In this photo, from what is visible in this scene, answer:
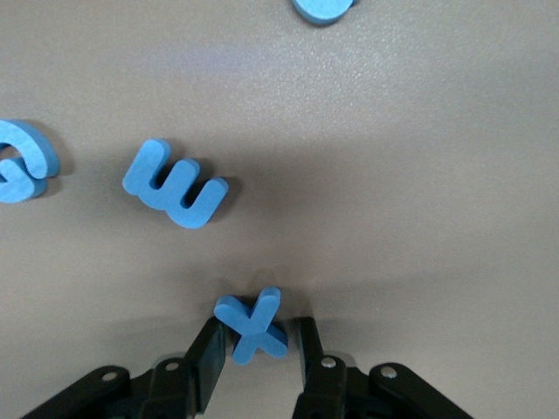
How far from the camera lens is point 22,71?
12.8 centimetres

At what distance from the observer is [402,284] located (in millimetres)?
149

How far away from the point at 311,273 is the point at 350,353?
45 millimetres

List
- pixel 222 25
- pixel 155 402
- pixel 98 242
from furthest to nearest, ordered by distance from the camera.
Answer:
pixel 98 242 → pixel 222 25 → pixel 155 402

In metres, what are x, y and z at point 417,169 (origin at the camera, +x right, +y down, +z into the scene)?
(0.055, -0.017, 0.137)

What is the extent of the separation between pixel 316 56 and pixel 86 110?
9.2 centimetres

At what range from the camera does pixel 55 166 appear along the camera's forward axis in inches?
5.28

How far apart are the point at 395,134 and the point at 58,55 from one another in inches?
5.21

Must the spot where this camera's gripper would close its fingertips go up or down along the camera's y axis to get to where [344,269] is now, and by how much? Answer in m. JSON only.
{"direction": "up", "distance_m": 0.034}

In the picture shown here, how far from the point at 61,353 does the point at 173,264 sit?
0.072 metres

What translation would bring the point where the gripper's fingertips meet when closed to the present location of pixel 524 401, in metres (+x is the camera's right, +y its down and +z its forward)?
(0.130, 0.034, 0.001)

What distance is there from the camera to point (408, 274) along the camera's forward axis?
0.148 meters

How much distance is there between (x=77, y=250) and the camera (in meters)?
0.145

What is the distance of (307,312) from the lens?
15.3 cm

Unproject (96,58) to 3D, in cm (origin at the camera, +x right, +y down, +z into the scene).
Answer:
(-7.0, -5.7, 12.7)

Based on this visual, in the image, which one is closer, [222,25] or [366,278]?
[222,25]

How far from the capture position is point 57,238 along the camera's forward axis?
0.472 ft

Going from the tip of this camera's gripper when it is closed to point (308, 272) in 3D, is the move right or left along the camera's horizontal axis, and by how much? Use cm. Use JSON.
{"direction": "right", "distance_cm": 2.3}

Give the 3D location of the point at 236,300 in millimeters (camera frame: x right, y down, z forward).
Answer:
(-20, 40, 149)

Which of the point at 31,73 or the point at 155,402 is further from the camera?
the point at 31,73

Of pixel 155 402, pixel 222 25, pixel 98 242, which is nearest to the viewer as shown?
pixel 155 402

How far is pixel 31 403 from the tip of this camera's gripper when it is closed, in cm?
11.7

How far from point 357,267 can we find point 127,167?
4.15 inches

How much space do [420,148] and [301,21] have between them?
0.220 feet

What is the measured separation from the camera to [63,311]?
15.2 centimetres

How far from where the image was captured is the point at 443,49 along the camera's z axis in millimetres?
126
